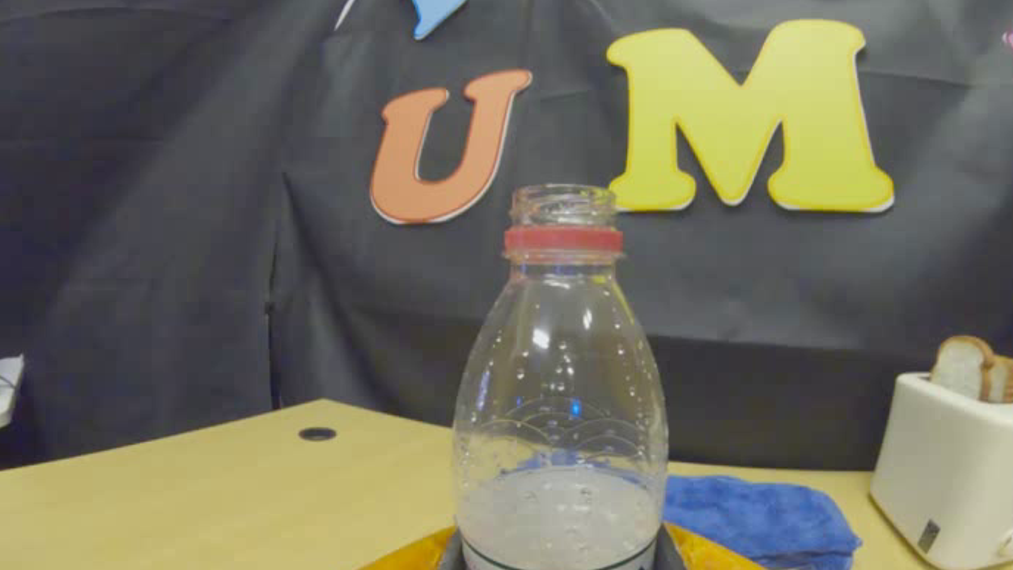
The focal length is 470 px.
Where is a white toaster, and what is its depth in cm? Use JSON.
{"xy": [947, 436], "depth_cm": 28.7}
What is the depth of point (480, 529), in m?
0.110
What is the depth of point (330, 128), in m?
0.825
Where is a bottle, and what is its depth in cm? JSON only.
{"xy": [560, 429], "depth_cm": 10.5}
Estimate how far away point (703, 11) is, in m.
0.499
